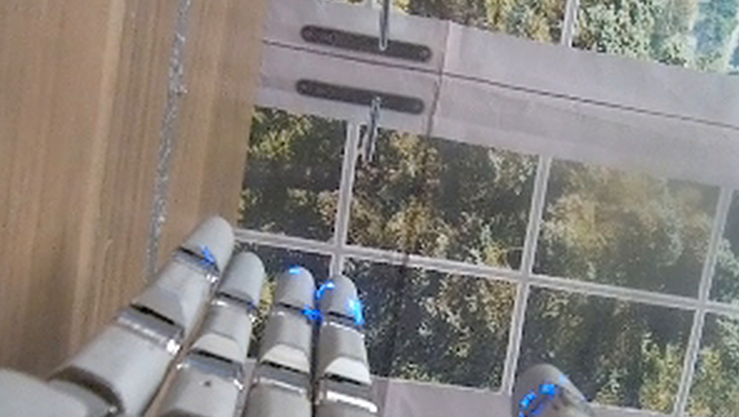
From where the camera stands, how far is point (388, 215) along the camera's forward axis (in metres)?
0.567

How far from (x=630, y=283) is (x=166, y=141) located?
0.488 metres

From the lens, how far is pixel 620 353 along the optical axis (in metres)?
0.584

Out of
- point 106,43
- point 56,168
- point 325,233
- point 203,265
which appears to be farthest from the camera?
point 325,233

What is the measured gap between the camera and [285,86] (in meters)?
0.563

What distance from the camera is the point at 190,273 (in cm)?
13.4

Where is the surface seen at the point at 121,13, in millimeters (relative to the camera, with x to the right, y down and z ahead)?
(-94, -65, 225)

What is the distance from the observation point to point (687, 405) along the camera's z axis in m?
0.588

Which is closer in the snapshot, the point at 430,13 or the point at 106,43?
the point at 106,43

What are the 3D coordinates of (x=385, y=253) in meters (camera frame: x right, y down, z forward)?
(0.016, 0.045, 0.566)

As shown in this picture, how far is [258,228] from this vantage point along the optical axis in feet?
1.820

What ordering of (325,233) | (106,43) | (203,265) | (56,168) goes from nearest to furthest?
(203,265) < (56,168) < (106,43) < (325,233)

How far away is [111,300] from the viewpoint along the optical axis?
243mm

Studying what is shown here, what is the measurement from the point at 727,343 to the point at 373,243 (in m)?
0.396

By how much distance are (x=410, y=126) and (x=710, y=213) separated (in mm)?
323

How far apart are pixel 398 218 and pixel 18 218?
1.392 feet

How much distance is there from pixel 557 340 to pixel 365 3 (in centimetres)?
36.5

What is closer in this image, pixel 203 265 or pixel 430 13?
pixel 203 265

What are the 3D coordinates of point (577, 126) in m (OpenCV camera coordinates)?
(0.207, -0.071, 0.587)

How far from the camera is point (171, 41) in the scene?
11.29 inches

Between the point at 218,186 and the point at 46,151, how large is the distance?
262 millimetres

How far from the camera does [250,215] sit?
21.84 inches
